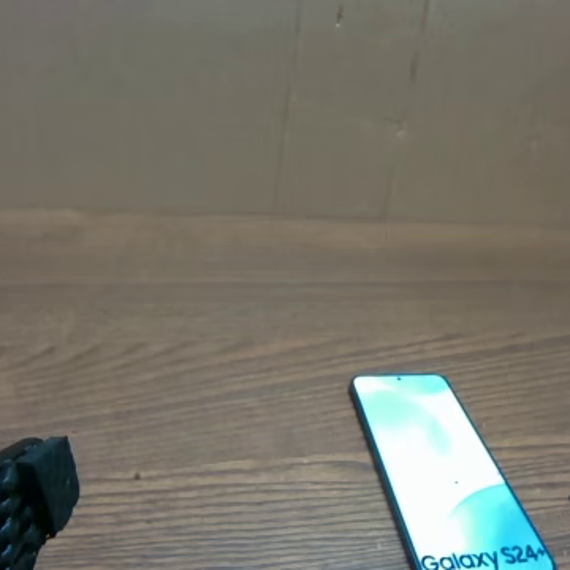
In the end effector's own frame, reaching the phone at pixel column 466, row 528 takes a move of 0.09m right, 0.17m down and 0.12m forward.
